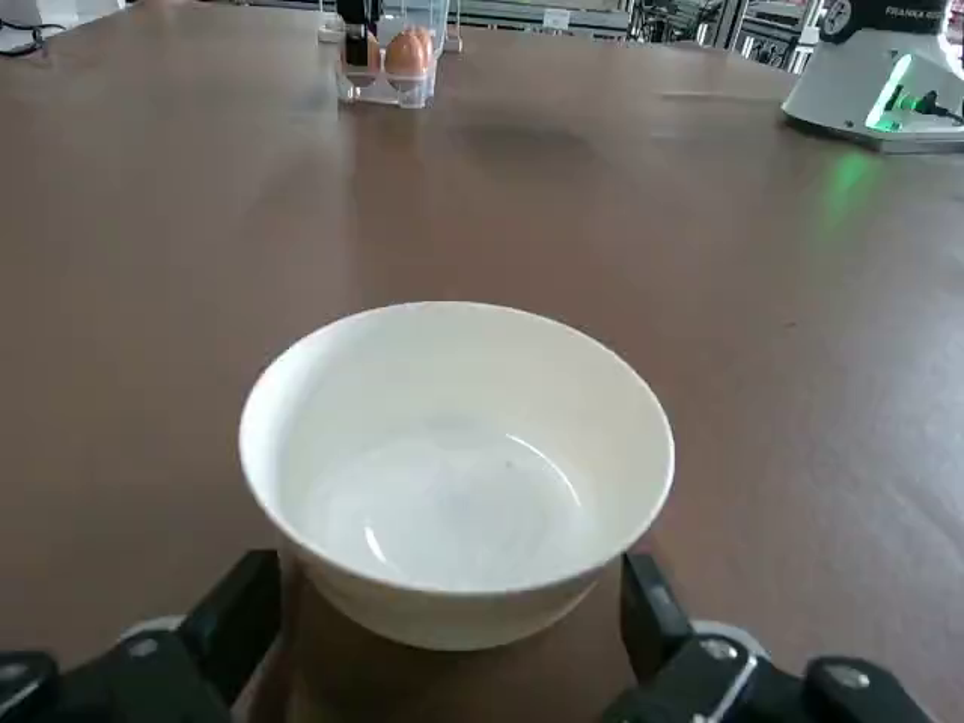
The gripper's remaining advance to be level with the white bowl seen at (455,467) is 0.038 m.
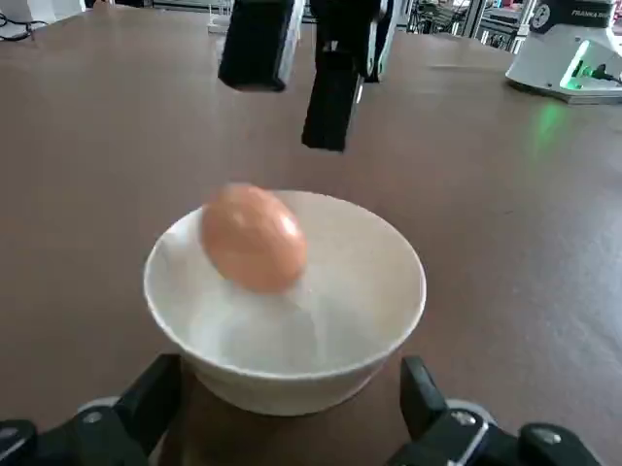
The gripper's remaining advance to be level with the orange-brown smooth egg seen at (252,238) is 0.019 m.
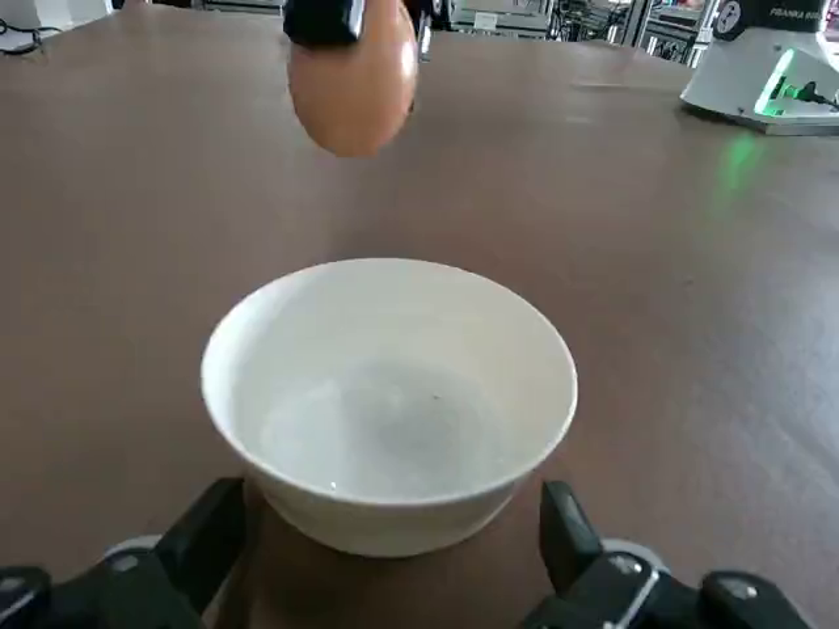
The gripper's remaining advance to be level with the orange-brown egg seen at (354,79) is 0.045 m.
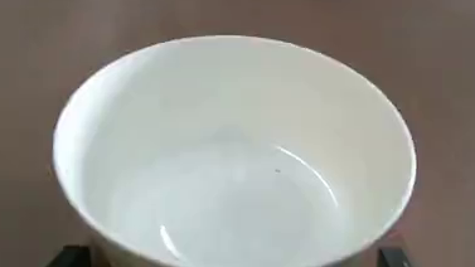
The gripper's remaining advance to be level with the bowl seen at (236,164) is 0.046 m.
